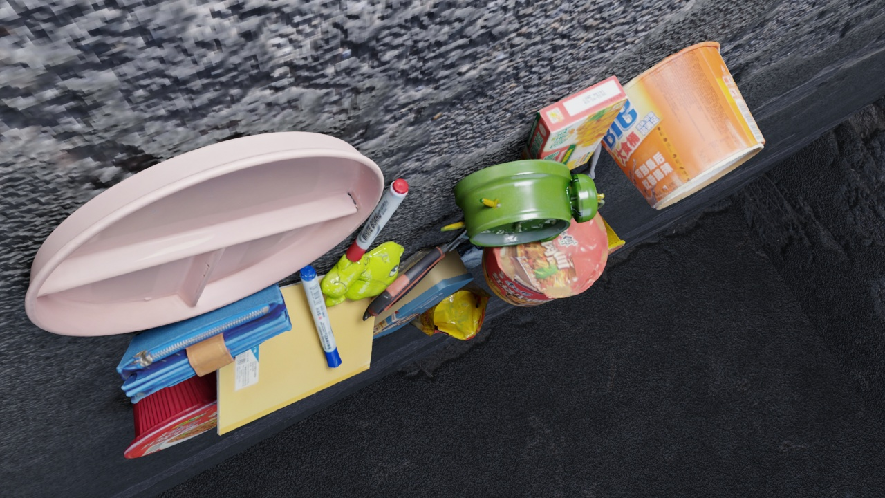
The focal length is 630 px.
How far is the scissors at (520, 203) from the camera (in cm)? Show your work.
Edges: (456, 204), (571, 204)
Actual size across the line of sight ≈ 14.8 cm
Apparent size = 571 - 456 = 115 px
Depth = focal length · actual size / apparent size = 630 · 14.8 / 115 = 81.1 cm
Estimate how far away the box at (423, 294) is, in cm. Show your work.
Edges: (373, 328), (466, 267)
Actual size across the line of sight ≈ 15.0 cm
Apparent size = √((466 - 373)² + (328 - 267)²) = 111 px
Depth = focal length · actual size / apparent size = 630 · 15.0 / 111 = 85.1 cm
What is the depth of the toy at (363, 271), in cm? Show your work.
Edges: (320, 285), (400, 262)
Actual size across the line of sight ≈ 8.9 cm
Apparent size = √((400 - 320)² + (285 - 262)²) = 83 px
Depth = focal length · actual size / apparent size = 630 · 8.9 / 83 = 67.6 cm
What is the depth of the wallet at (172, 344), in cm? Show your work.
Edges: (120, 375), (286, 307)
Actual size across the line of sight ≈ 14.9 cm
Apparent size = √((286 - 120)² + (375 - 307)²) = 179 px
Depth = focal length · actual size / apparent size = 630 · 14.9 / 179 = 52.4 cm
